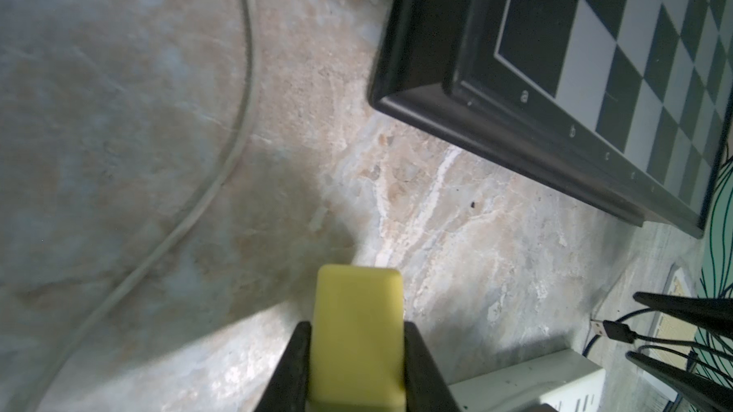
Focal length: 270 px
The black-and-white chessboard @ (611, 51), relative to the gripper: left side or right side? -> right
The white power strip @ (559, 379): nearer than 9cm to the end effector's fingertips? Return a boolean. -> false
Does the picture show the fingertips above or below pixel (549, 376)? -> above
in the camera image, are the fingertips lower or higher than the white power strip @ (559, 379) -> higher
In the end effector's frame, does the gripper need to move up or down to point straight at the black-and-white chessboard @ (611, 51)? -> up
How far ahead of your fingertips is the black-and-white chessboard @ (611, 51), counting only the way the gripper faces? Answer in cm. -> 7.5cm
